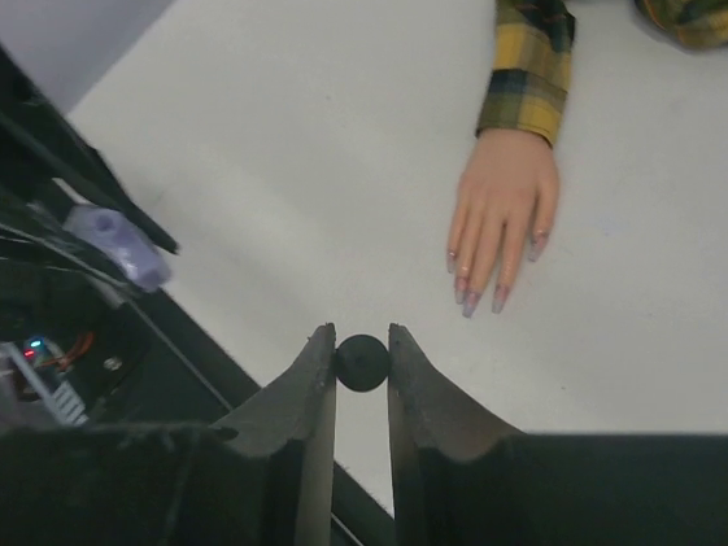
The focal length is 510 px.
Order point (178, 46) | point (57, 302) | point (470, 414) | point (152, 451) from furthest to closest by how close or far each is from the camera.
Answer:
point (178, 46)
point (57, 302)
point (470, 414)
point (152, 451)

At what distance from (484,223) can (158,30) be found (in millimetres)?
516

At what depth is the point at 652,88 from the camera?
0.47m

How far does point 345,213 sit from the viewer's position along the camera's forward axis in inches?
19.92

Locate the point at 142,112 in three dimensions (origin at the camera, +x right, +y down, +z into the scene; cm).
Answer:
(-27.4, -19.8, 62.3)

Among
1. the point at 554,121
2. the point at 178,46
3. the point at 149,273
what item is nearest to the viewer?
the point at 149,273

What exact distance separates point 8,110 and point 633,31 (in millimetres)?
528

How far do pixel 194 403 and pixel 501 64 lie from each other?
425 millimetres

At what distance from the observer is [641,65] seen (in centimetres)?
47.6

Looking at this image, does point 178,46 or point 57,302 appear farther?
point 178,46

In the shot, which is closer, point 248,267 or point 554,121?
point 554,121

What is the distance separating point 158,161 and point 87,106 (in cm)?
15.8

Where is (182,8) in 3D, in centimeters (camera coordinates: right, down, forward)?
(-24.0, -34.9, 66.6)

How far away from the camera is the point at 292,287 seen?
495mm

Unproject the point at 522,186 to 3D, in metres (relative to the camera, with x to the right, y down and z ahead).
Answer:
(0.136, -0.075, 0.435)

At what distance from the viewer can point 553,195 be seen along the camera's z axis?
0.44m

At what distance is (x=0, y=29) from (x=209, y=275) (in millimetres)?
414

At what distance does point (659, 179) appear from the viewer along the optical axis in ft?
1.44

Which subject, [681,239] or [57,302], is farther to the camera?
[57,302]

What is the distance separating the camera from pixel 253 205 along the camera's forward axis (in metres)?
0.54

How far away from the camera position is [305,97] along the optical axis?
56.4 cm

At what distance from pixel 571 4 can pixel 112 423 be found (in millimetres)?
622

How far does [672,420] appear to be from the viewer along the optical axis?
380 mm
